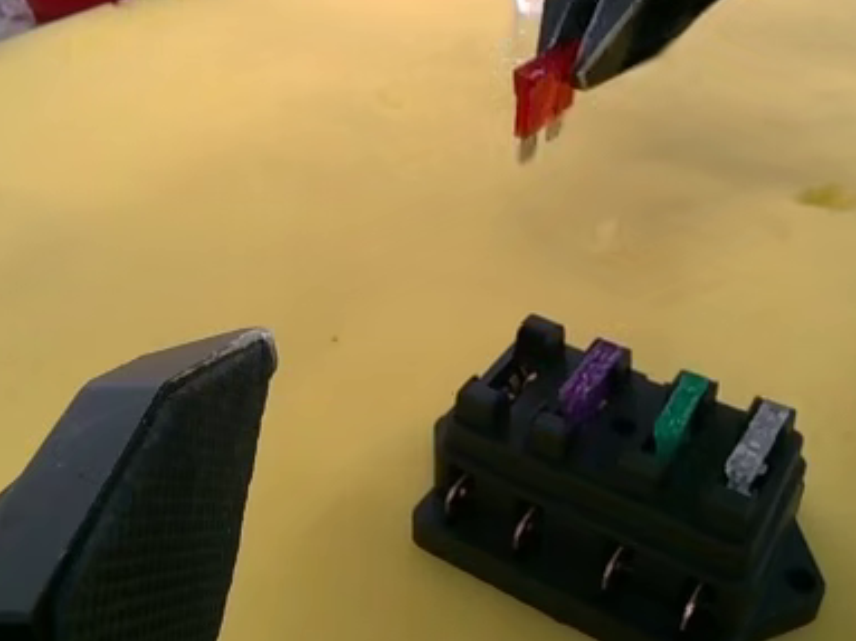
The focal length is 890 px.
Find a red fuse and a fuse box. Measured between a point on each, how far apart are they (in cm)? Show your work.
Red fuse: pixel (539, 97), depth: about 15.4 cm
Fuse box: pixel (622, 501), depth: about 15.8 cm
Offset in the image plane: about 7.3 cm
Depth offset = 15.8 - 15.4 = 0.4 cm
Distance = sqrt(offset in the image plane^2 + depth offset^2) = sqrt(7.3^2 + 0.4^2) = 7.3 cm
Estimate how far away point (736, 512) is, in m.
0.147
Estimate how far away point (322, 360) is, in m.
0.221
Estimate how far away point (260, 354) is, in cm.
10.1
